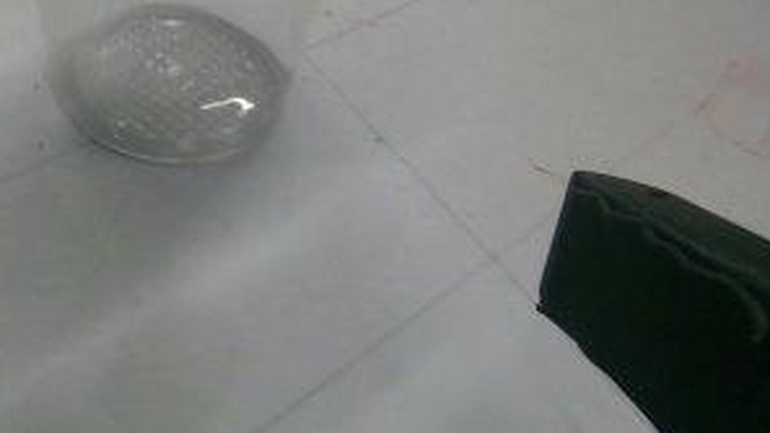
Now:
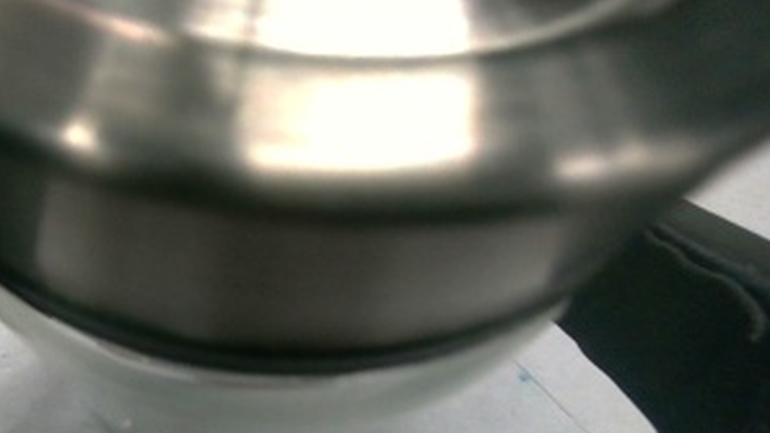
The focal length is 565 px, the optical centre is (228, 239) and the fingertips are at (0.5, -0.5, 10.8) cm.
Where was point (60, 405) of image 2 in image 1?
[39, 107]
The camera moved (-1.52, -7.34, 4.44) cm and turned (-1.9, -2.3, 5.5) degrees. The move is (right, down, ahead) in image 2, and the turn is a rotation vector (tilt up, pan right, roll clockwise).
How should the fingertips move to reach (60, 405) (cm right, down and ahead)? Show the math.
Match in image 1: (39, 107)
Lens distortion: small
Without the rotation = (39, 107) rotated by (1.9, 2.3, -5.5) degrees = (50, 107)
Shift in y = 107 - 405 = -298 px
Pixels from centre = 107 - 239 = -132 px
Depth = (focal length × move down - pixels from centre × move ahead) / shift = (565 × (-7.34) - (-132) × 4.44) / (-298) = (-4147.1 - (-586.08)) / (-298) = -3561.02 / (-298) = 11.9 cm
Right of the camera = (x - centre x) × depth / focal length = (60 - 228) × 11.9 / 565 = -3.5 cm
Down from the camera = (y - centre y) × depth / focal length = (405 - 239) × 11.9 / 565 = 3.5 cm
Offset = (right, down, depth) - fingertips = (-3.5, 3.5, 11.9) - (0.5, -0.5, 10.8) = (-4.0, 4.0, 1.1) cm
Between the fingers? no
